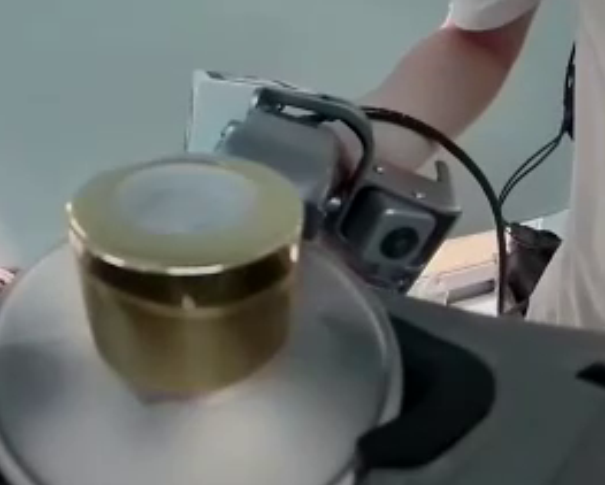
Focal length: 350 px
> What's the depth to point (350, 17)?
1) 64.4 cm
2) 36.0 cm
1
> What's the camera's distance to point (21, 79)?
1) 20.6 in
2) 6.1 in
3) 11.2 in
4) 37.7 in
1
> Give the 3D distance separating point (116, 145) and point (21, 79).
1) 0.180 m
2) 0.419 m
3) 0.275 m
3
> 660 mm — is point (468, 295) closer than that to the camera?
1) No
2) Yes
1
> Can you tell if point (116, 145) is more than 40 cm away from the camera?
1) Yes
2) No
1
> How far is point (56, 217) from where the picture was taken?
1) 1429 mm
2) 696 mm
2
